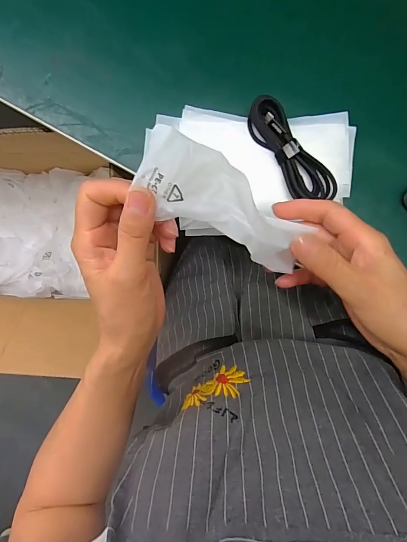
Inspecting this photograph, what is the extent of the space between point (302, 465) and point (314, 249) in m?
0.141

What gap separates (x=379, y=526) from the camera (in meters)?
0.173

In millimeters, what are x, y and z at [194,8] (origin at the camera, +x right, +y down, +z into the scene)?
(-23, -642, 788)

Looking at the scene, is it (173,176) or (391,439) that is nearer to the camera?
(173,176)

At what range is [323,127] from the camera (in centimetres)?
31.2

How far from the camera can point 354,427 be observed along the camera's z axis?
23.0 centimetres

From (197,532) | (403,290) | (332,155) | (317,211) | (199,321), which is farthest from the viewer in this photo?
(199,321)

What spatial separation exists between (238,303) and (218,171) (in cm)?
21.9

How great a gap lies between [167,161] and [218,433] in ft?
0.601

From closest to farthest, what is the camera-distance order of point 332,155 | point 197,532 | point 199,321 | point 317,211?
point 197,532 → point 317,211 → point 332,155 → point 199,321

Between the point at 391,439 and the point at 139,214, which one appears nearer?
the point at 139,214

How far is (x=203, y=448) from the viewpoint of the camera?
21.3 cm

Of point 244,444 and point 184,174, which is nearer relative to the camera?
point 184,174

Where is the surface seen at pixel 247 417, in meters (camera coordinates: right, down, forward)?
(0.033, 0.110, 0.242)

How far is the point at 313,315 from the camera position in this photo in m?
0.351

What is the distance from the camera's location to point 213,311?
1.328 feet

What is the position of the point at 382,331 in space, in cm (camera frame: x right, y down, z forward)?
(11.7, 3.9, 21.1)

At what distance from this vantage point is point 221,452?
8.33 inches

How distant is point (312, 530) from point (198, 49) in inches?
37.98

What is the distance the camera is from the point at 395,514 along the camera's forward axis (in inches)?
7.00

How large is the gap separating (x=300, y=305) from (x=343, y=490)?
0.191 meters

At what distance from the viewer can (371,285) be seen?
207 millimetres

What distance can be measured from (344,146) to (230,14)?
0.703 metres
